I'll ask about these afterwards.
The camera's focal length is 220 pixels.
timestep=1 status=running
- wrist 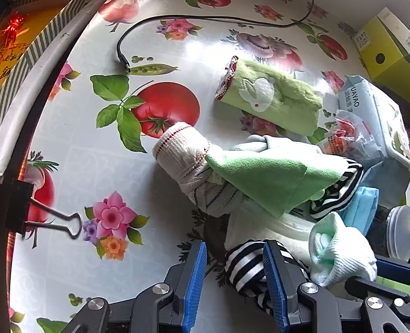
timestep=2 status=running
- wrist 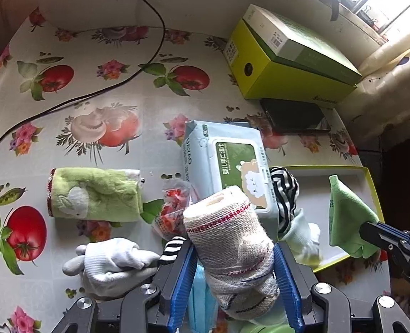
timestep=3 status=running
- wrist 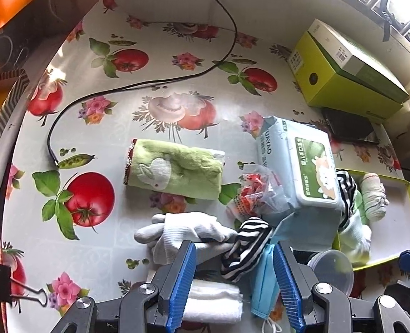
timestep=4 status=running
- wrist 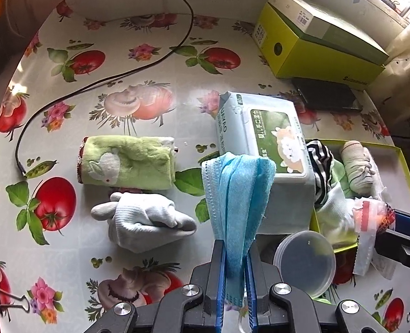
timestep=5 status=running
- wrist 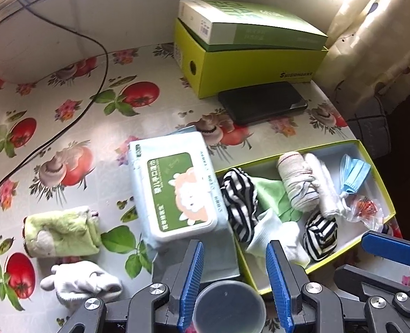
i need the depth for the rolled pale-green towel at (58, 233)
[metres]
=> 0.216
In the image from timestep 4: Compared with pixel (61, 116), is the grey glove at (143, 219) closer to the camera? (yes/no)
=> Yes
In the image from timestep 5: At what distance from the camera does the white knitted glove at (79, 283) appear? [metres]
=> 0.177
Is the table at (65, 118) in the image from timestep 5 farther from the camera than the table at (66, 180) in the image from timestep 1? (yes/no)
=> Yes
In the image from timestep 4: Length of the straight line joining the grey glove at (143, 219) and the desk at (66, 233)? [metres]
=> 0.115
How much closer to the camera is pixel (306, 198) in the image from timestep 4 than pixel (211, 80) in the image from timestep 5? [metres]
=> 0.122
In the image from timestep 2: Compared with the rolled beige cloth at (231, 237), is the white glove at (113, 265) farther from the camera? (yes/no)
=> Yes
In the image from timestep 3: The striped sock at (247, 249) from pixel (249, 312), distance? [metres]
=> 0.088
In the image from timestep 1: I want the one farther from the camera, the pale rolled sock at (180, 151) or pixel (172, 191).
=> pixel (172, 191)
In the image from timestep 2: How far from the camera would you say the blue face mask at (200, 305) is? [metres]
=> 0.185
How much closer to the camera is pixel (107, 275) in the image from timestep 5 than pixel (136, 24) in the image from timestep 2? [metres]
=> 0.175
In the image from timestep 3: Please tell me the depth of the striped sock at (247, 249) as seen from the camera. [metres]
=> 0.207
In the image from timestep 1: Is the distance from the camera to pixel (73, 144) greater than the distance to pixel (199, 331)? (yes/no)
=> Yes
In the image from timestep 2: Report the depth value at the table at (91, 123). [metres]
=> 0.282
